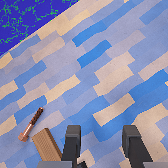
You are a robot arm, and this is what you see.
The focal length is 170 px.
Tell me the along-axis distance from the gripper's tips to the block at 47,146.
3.3 inches
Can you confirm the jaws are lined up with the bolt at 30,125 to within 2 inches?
no
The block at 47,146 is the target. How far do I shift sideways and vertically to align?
2.5 inches to the left, 2.6 inches down
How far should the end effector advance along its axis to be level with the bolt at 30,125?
4.1 inches
